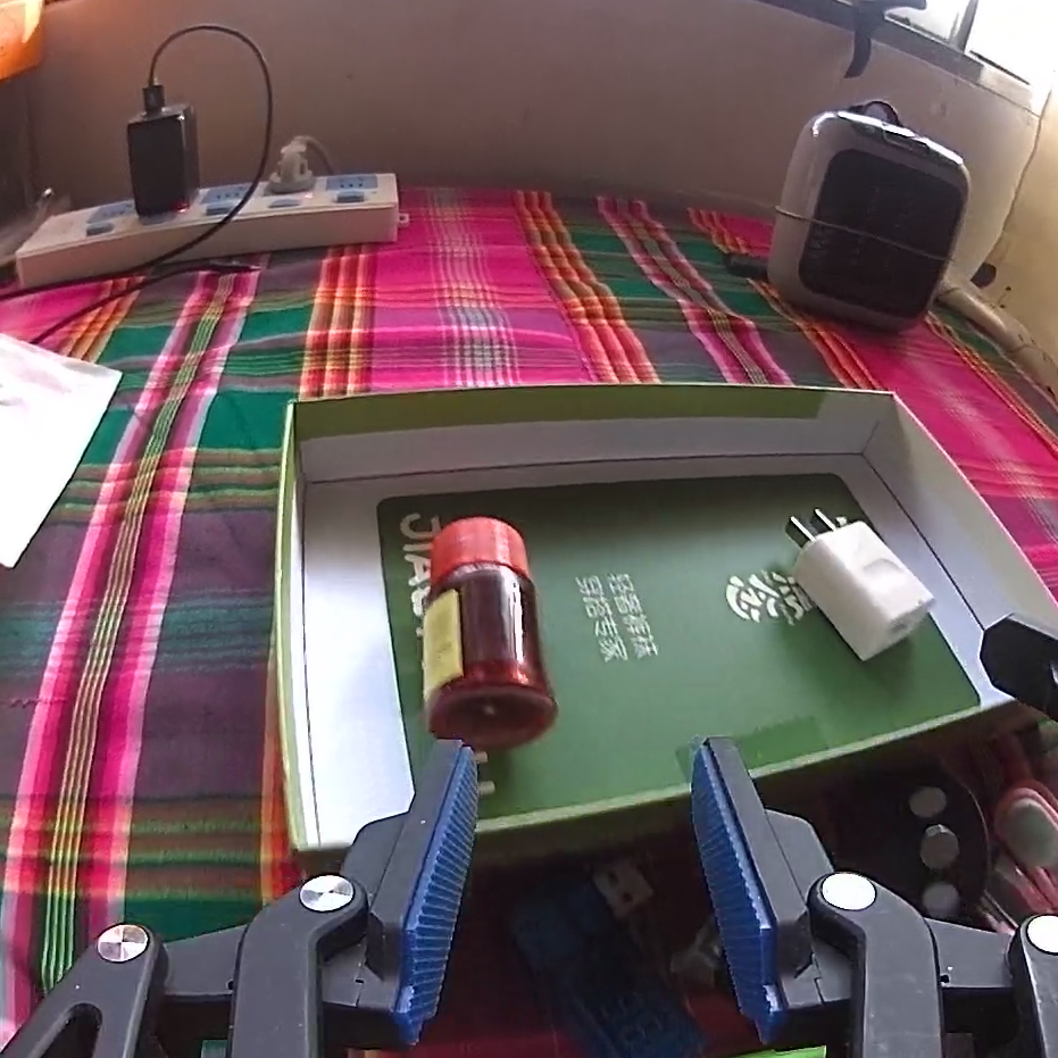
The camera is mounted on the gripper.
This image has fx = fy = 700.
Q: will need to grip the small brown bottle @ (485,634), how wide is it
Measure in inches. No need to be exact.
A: 1 inch.
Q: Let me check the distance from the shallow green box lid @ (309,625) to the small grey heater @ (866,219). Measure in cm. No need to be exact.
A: 38 centimeters.
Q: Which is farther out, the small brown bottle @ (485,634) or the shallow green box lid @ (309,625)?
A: The shallow green box lid.
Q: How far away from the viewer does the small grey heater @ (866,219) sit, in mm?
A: 356 millimeters.
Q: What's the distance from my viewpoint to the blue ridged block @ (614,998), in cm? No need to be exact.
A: 13 centimeters.
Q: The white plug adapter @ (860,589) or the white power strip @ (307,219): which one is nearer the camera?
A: The white plug adapter.
